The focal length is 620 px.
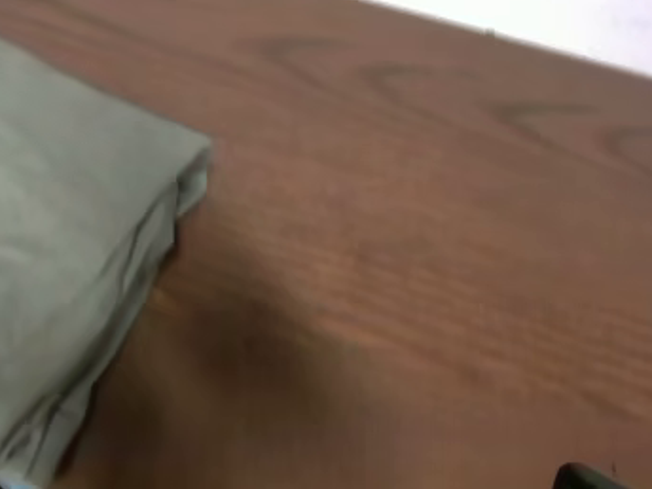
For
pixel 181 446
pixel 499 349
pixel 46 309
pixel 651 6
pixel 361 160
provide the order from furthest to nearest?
pixel 651 6 > pixel 361 160 > pixel 499 349 > pixel 181 446 > pixel 46 309

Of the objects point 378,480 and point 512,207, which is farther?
point 512,207

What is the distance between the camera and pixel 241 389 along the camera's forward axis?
332mm

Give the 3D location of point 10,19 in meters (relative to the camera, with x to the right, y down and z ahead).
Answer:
(-0.239, -0.171, 0.448)

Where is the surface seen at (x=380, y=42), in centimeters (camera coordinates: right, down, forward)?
(4.3, -17.0, 54.3)

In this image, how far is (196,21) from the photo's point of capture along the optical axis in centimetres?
49.8

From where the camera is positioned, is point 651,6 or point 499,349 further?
point 651,6

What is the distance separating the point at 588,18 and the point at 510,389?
14.08 inches

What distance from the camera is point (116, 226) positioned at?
286mm

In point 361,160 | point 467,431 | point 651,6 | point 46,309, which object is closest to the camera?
point 46,309

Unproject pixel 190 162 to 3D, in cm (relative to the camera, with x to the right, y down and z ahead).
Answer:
(-7.5, -4.5, 33.5)

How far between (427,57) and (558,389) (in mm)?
297

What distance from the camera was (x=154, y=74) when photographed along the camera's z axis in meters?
0.453

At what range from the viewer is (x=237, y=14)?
1.697 feet

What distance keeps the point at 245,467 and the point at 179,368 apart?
6.4 centimetres

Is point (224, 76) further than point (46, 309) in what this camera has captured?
Yes

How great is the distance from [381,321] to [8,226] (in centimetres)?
22.0

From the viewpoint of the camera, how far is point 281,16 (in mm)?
530

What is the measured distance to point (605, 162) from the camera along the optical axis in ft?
1.737

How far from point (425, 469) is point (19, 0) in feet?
1.459

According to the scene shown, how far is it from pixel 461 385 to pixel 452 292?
6.5cm

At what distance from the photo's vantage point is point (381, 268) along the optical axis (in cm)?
40.7

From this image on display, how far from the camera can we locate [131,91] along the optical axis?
43.7 cm
